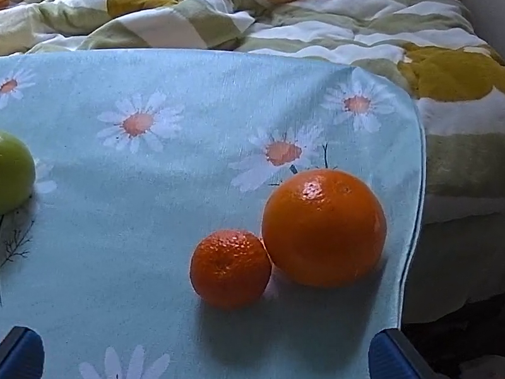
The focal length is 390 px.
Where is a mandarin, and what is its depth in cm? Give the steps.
Location: (231, 268)
Edge pixels: (189, 269), (272, 269)
Size in pixels = 272 − 189 = 83 px
Physical size ≈ 3.7 cm
Depth = focal length × physical size ÷ size in pixels = 390 × 3.7 ÷ 83 = 17.4 cm
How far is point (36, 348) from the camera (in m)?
0.103
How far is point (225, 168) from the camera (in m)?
0.235
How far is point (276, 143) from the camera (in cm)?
24.2
